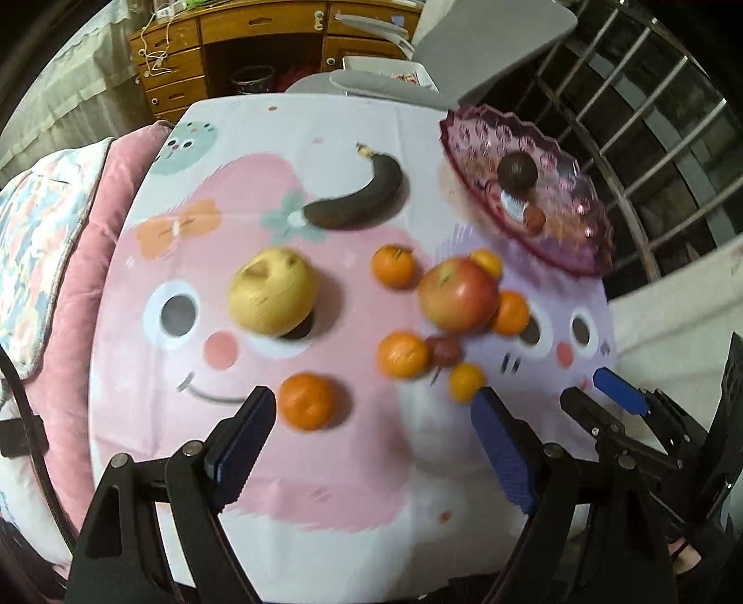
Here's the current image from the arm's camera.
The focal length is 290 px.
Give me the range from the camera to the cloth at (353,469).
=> Maybe 21.4 centimetres.
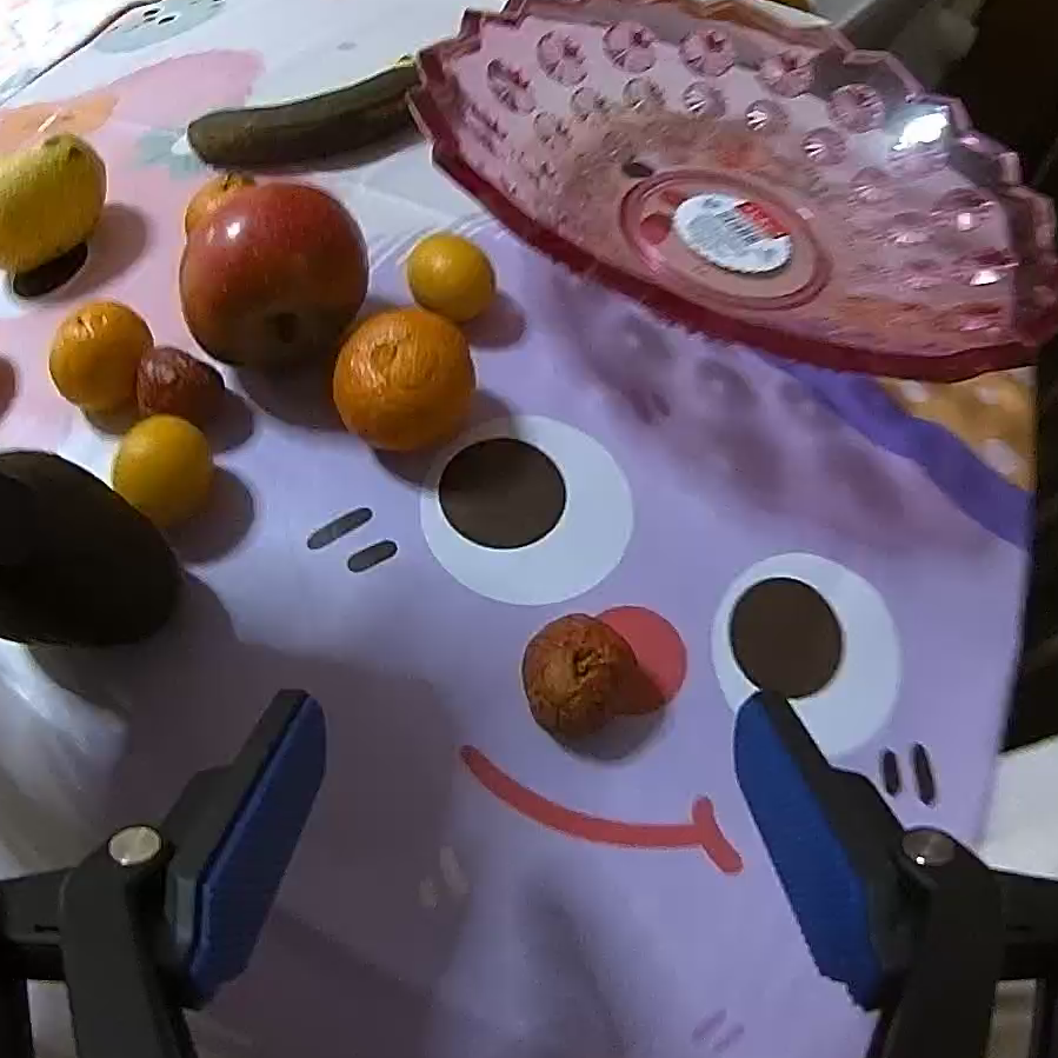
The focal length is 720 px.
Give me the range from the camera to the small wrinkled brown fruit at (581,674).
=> Maybe 17.7 centimetres.
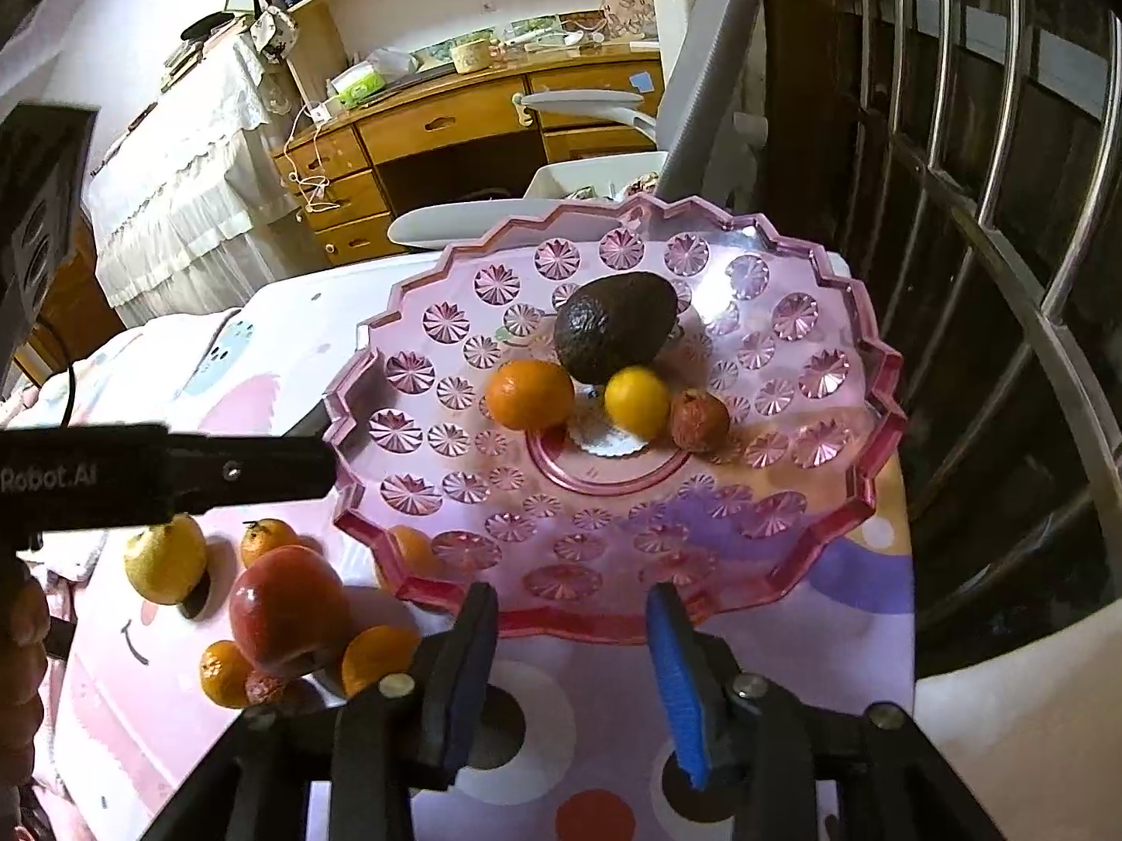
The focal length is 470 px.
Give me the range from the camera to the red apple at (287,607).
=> Maybe 17.3 centimetres.
